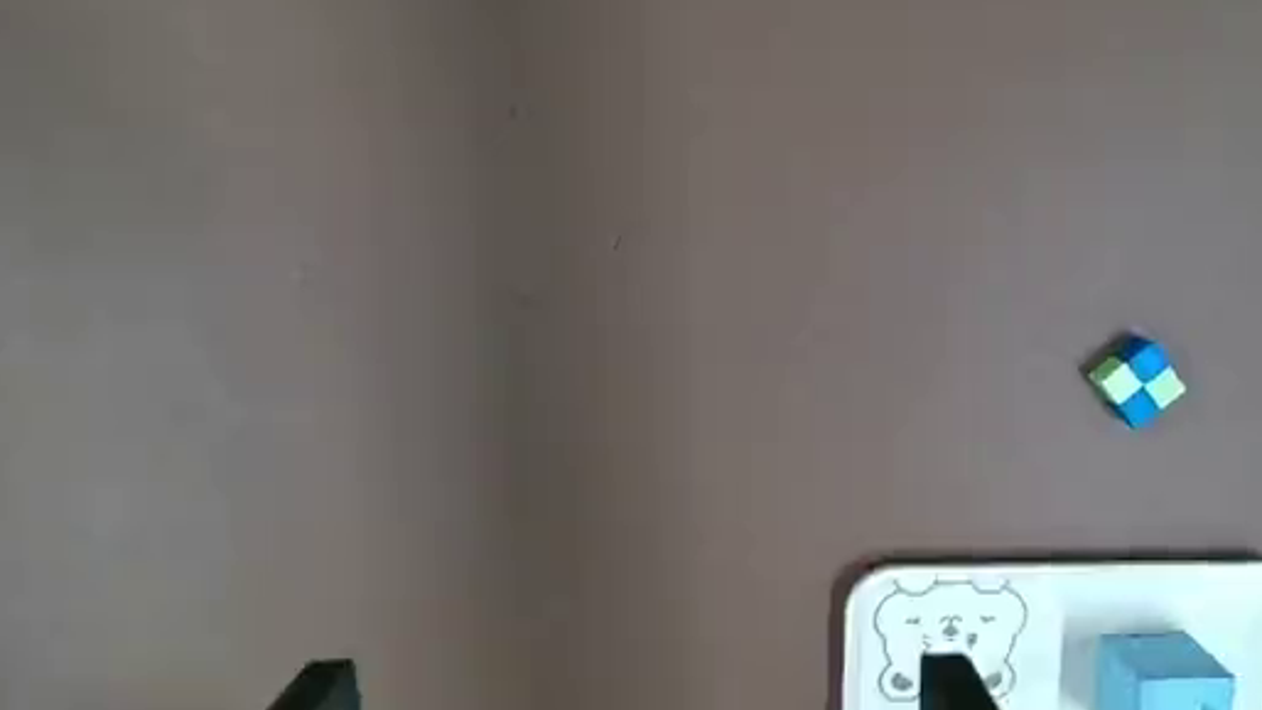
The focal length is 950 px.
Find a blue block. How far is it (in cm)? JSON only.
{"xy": [1165, 694], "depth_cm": 58.8}
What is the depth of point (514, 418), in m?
0.604
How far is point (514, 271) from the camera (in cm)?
58.9
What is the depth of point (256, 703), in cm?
63.0
